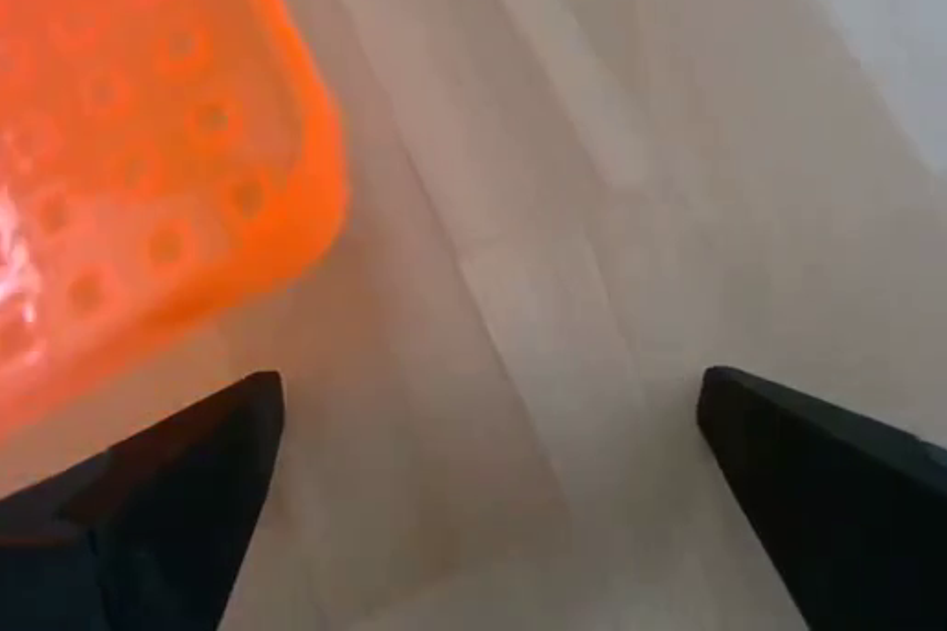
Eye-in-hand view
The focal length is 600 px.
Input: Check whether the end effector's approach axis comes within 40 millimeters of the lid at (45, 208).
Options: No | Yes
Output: No
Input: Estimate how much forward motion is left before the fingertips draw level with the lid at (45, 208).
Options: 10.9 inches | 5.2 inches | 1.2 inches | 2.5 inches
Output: 1.2 inches
